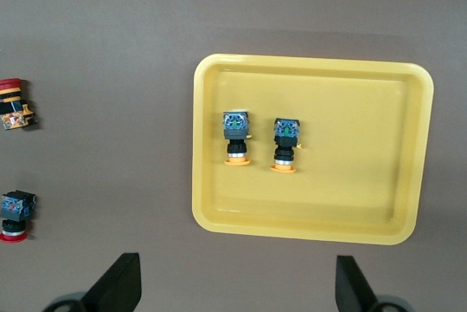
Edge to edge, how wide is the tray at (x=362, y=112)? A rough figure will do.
Roughly 33 centimetres.

